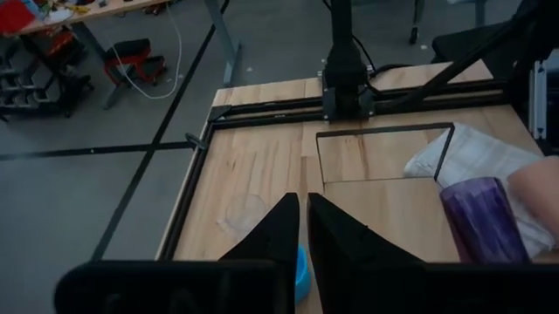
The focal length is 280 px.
pixel (124, 123) to pixel (512, 106) depth separation: 191.0 cm
depth reading for pixel (130, 88): 291.2 cm
nearer item, pixel (413, 94) vs pixel (517, 174): pixel (517, 174)
depth reading for pixel (325, 109): 70.3 cm
pixel (336, 136) depth from viewpoint: 67.9 cm
pixel (325, 109)–pixel (130, 88) distance: 283.8 cm
